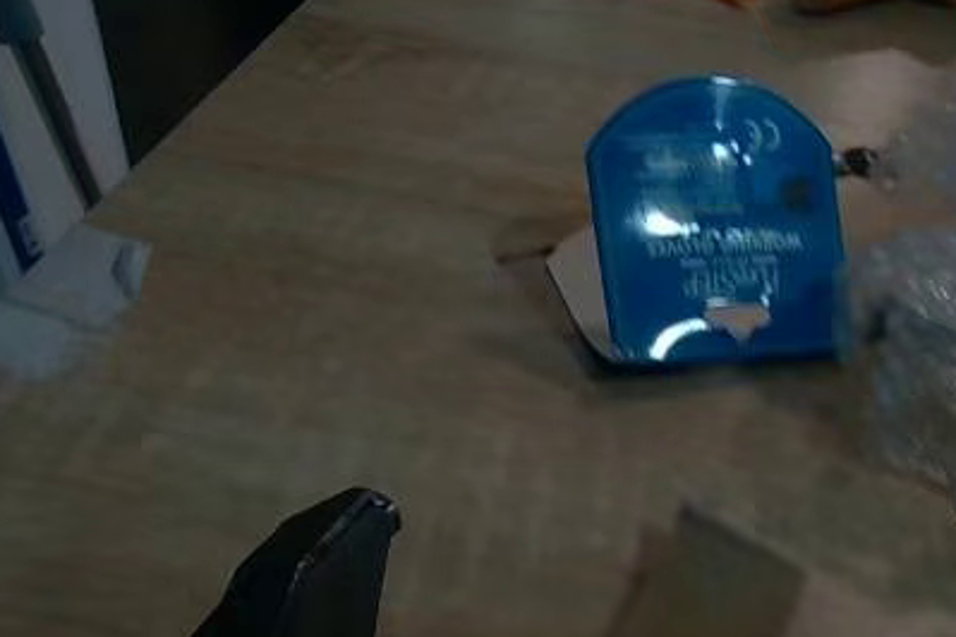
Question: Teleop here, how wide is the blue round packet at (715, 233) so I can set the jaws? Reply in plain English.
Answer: The blue round packet at (715, 233) measures 69 mm across.

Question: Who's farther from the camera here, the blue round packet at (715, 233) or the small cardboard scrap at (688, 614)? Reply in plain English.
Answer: Comparing how far the blue round packet at (715, 233) and the small cardboard scrap at (688, 614) are from the camera, the farther is the blue round packet.

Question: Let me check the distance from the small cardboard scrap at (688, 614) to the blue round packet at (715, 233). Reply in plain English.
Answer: The vector from the small cardboard scrap at (688, 614) to the blue round packet at (715, 233) has a length of 109 mm.

